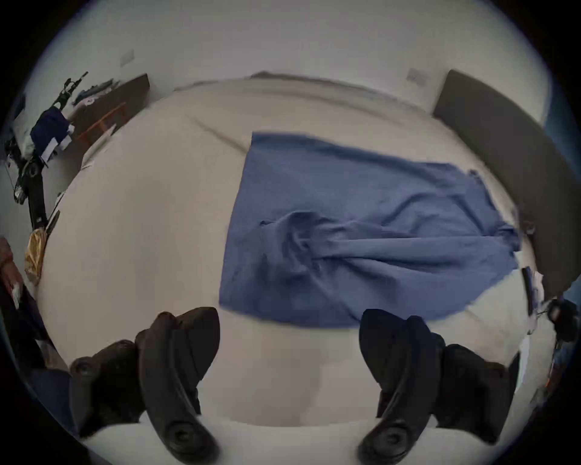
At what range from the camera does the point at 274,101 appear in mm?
422

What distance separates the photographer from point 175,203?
198 mm

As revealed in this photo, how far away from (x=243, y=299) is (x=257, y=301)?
1.3 cm

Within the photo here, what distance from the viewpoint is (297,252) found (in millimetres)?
166

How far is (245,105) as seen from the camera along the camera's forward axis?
1.297 ft

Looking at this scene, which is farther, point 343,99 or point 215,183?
point 343,99

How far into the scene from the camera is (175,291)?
141 mm

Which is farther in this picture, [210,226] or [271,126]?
[271,126]

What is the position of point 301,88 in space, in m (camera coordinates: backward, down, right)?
(-0.552, -0.605, 0.046)

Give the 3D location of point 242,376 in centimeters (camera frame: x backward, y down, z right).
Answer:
(-11.5, 12.9, -4.3)

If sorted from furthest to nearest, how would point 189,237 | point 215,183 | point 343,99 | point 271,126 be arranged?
point 343,99, point 271,126, point 215,183, point 189,237

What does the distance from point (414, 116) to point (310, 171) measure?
2.757ft

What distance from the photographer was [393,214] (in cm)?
20.3

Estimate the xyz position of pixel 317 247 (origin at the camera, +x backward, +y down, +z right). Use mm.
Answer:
(-169, 14, 26)

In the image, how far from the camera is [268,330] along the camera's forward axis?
0.138 metres

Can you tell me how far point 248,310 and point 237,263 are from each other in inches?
1.82

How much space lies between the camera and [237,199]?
201 mm

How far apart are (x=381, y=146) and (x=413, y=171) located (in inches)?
3.68

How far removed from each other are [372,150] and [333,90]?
0.549m

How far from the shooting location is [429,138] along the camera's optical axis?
42.3 cm

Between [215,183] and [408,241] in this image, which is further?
[215,183]

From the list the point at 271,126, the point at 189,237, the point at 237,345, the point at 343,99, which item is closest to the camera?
the point at 237,345

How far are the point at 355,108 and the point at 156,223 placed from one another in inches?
24.11
